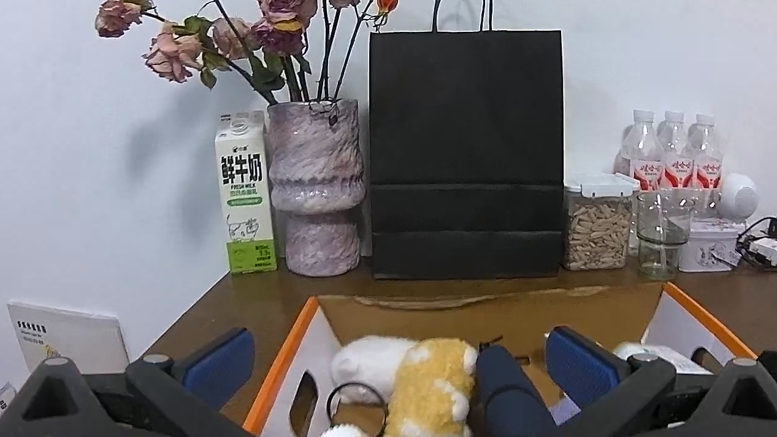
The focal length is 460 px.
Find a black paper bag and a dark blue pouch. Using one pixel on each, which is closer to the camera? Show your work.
Black paper bag: pixel (466, 157), depth: about 58.5 cm
Dark blue pouch: pixel (506, 395), depth: about 25.5 cm
Depths: 25.5 < 58.5
Closer: dark blue pouch
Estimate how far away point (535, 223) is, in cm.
59.1
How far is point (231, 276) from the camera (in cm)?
64.8
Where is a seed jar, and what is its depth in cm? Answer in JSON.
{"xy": [597, 223], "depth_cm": 59.2}
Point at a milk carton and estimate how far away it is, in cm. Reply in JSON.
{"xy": [246, 193], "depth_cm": 63.0}
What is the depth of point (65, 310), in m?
0.83
